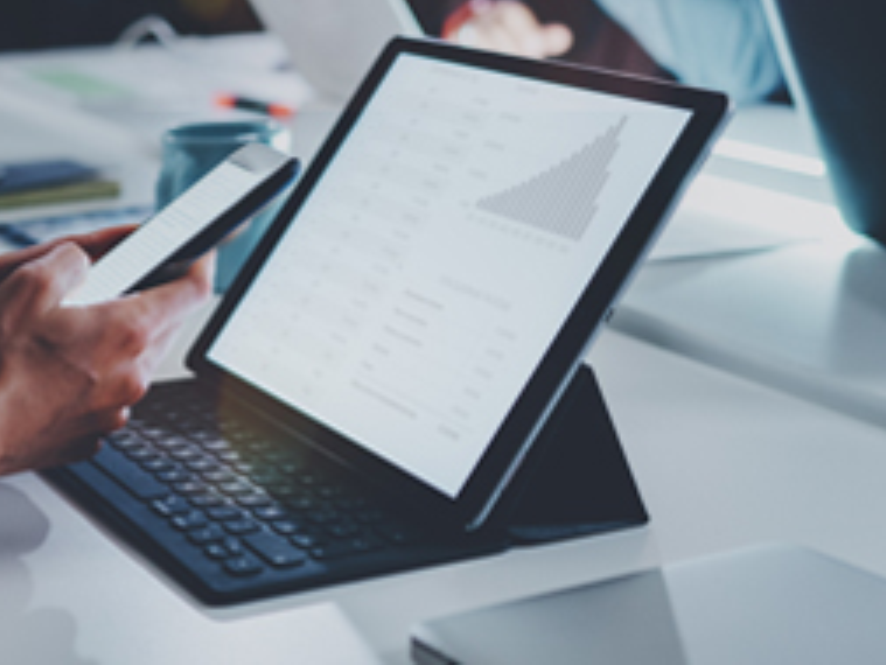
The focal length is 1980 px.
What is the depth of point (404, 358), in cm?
108.1
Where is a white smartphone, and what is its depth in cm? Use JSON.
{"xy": [190, 225], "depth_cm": 111.8}
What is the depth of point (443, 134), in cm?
113.4
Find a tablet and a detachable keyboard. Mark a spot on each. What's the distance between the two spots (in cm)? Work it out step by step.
Tablet: pixel (457, 264), depth ≈ 107.8 cm
Detachable keyboard: pixel (246, 502), depth ≈ 107.8 cm
Gap in the image plane ≈ 17.3 cm
Depth gap = 107.8 - 107.8 = 0.0 cm
Total distance = √(gap in the image plane² + depth gap²) = √(17.3² + 0.0²) = 17.3 cm
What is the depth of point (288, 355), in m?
1.162
